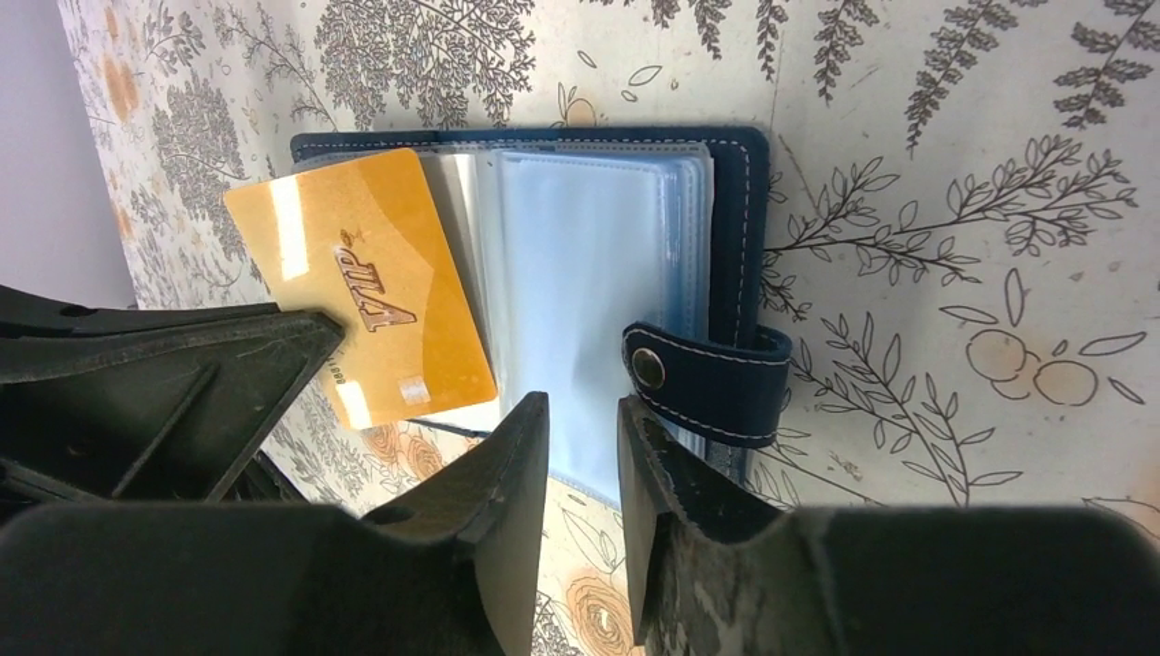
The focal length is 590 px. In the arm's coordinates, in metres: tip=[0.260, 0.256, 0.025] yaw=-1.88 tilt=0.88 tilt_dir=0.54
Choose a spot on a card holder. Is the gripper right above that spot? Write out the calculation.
Card holder: at (735, 424)
Going straight down, the gripper lands at: (603, 396)
Error right in the image ≈ 0.040 m
Error up in the image ≈ 0.009 m (measured parallel to the ground, though from here the point appears below the landing spot)
Image right, in the arm's axes = (cos(yaw), sin(yaw)) = (cos(-1.88), sin(-1.88)) = (-0.304, -0.953)
Image up, in the arm's axes = (-sin(yaw), cos(yaw)) = (0.953, -0.304)
Move = error right * image right + error up * image up = 0.040 * (-0.304, -0.953) + 0.009 * (0.953, -0.304) = (-0.004, -0.041) m
New position = tip + move = (0.260, 0.256) + (-0.004, -0.041) = (0.256, 0.215) m
Length of the move = sqrt((-0.004)^2 + (-0.041)^2) = 0.041 m
Lined up (within 0.02 m)? 0.041 >= 0.02, so no
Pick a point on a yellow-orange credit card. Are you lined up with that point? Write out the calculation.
Yellow-orange credit card: at (339, 228)
Going straight down, the gripper lands at: (603, 396)
Error right in the image ≈ -0.071 m
Error up in the image ≈ 0.040 m
Image right, in the arm's axes = (cos(yaw), sin(yaw)) = (cos(-1.88), sin(-1.88)) = (-0.304, -0.953)
Image up, in the arm's axes = (-sin(yaw), cos(yaw)) = (0.953, -0.304)
Move = error right * image right + error up * image up = -0.071 * (-0.304, -0.953) + 0.040 * (0.953, -0.304) = (0.060, 0.056) m
New position = tip + move = (0.260, 0.256) + (0.060, 0.056) = (0.320, 0.312) m
Length of the move = sqrt(0.060^2 + 0.056^2) = 0.082 m
Lined up (within 0.02 m)? 0.082 >= 0.02, so no
